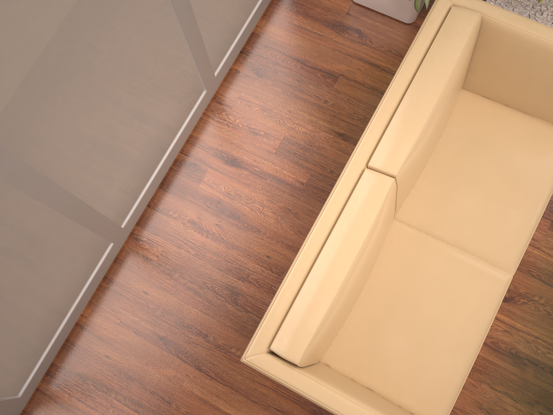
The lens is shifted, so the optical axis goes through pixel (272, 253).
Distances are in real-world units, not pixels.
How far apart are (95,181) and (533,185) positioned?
2006 millimetres

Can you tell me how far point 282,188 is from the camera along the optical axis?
2.72m

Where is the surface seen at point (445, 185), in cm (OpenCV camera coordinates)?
(81, -32, 223)

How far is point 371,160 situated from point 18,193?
134 centimetres

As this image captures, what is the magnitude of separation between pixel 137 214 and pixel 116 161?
49cm

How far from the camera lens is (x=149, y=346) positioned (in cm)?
260

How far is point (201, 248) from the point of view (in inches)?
106

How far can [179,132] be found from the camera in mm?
2690

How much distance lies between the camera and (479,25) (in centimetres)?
198

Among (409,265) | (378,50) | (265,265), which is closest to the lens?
(409,265)

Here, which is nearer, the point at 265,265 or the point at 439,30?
the point at 439,30

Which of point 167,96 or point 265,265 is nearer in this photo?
point 167,96

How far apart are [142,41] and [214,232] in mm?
1060

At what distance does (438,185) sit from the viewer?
2239mm

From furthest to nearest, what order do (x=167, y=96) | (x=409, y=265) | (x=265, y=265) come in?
(x=265, y=265)
(x=167, y=96)
(x=409, y=265)

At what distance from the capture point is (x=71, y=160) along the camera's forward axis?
6.40ft

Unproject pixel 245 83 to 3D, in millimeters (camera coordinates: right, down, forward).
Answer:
(-163, -1027, 2877)

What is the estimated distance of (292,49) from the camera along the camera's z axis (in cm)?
290

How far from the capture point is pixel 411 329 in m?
2.10

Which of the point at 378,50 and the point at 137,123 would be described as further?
the point at 378,50

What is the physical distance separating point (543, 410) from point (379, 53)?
2.16m

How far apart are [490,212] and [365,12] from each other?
1.54m

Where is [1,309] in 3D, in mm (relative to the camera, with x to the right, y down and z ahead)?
(-1136, 232, 1997)
